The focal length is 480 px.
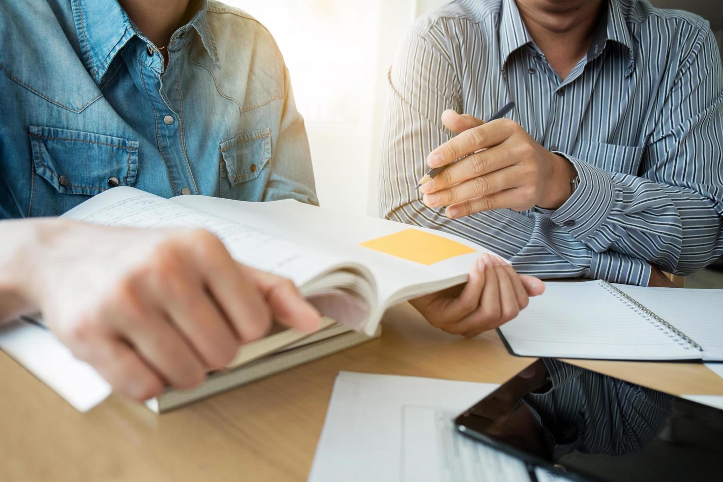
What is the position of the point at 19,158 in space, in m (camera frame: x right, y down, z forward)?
(-0.47, -0.11, 0.66)

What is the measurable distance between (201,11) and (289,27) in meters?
1.67

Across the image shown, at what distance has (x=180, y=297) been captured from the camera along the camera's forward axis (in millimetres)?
279

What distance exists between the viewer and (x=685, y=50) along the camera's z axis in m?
1.08

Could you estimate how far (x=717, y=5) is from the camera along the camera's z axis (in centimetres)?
170

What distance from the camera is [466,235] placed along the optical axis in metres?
0.88

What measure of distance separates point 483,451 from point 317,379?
156 millimetres

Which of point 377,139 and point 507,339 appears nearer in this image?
point 507,339

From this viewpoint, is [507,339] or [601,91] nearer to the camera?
[507,339]

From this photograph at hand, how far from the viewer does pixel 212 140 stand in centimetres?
85

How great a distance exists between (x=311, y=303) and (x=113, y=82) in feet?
1.80

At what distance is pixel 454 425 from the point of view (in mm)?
353

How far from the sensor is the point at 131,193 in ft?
1.79

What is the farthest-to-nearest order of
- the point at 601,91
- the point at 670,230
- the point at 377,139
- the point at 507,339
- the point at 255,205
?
the point at 377,139
the point at 601,91
the point at 670,230
the point at 255,205
the point at 507,339

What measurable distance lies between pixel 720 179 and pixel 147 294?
1158 millimetres

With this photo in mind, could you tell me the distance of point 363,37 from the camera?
2.48 metres

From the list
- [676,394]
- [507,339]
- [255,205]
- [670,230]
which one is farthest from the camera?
[670,230]

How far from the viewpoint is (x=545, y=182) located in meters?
0.78

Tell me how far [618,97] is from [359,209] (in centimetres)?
171

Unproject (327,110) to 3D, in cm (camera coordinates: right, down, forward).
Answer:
(-18, -70, 257)

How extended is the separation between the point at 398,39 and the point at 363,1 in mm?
250

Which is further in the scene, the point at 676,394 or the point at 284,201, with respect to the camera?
the point at 284,201

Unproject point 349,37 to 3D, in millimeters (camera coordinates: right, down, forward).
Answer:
(-59, -1045, 2469)
